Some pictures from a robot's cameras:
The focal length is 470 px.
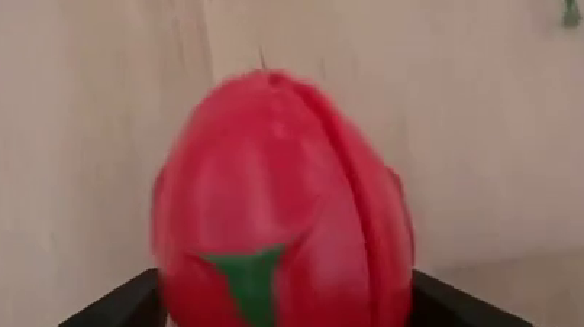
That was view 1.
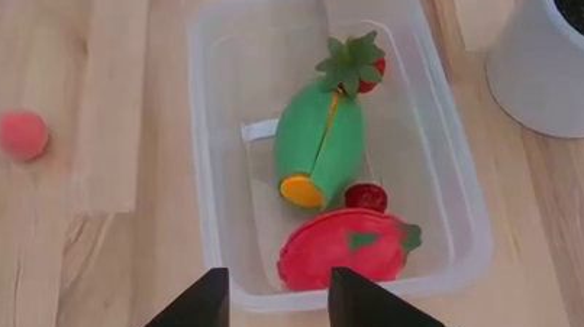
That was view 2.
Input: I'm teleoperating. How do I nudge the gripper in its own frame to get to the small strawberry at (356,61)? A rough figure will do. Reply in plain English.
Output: 5 cm to the right, 4 cm up and 18 cm forward in the hand's frame.
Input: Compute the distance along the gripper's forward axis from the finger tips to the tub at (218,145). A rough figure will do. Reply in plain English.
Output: Around 13 cm forward.
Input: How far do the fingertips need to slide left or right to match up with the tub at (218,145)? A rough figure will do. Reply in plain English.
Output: Probably 2 cm to the left.
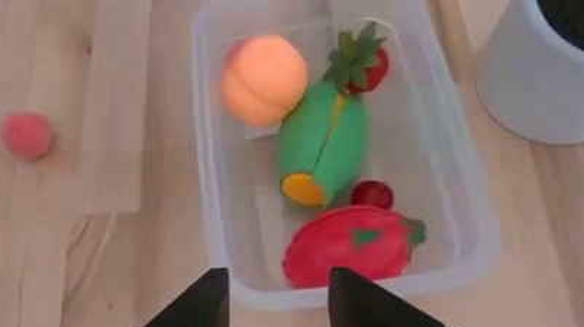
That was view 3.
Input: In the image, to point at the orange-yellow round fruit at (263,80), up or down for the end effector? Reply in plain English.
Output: Move up in the image.
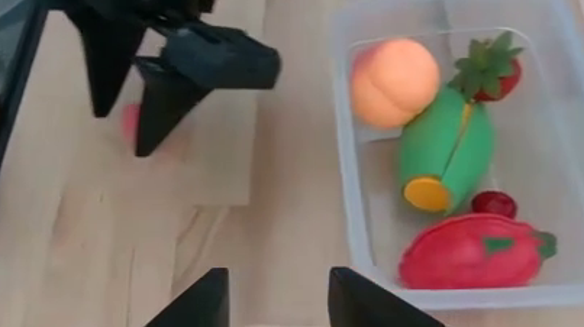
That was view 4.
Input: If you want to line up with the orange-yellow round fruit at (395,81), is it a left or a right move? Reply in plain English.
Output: Hmm, right.
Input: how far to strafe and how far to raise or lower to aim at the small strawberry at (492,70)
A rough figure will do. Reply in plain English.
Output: Correction is 13 cm to the right and 4 cm up.
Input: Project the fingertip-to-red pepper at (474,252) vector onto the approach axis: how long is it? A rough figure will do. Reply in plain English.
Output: 11 cm forward.
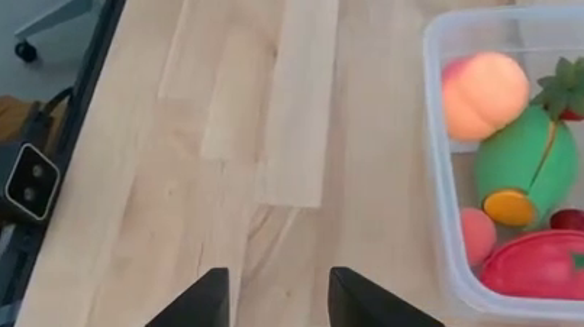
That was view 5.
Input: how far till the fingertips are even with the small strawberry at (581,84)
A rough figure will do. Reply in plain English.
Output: 18 cm along the approach axis.
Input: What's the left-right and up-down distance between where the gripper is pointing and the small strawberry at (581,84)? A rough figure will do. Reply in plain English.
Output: That's 18 cm to the right and 3 cm up.
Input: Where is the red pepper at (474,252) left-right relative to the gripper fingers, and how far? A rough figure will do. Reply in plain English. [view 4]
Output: Roughly 10 cm to the right for the red pepper at (474,252).
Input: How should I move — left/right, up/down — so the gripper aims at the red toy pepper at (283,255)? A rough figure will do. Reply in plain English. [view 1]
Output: Correction is 0 cm to the left and 2 cm up.
